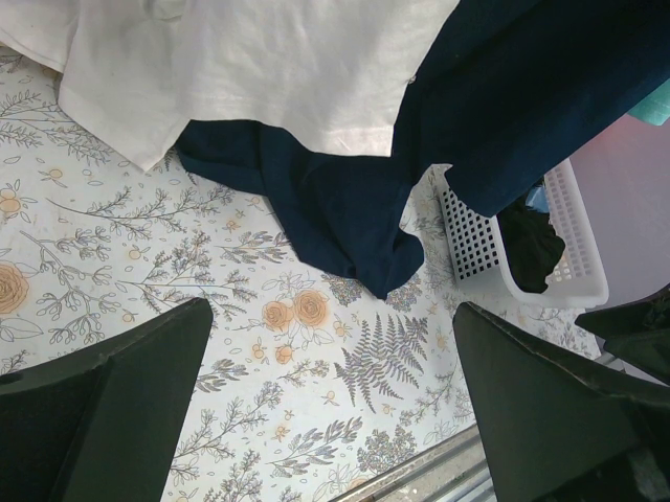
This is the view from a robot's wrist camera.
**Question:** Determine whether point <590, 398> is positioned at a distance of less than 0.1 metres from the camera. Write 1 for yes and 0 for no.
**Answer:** 1

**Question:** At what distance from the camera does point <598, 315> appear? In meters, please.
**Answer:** 0.43 metres

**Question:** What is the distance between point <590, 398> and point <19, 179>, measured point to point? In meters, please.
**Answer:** 0.39 metres

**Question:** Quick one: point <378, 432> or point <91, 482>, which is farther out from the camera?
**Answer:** point <378, 432>

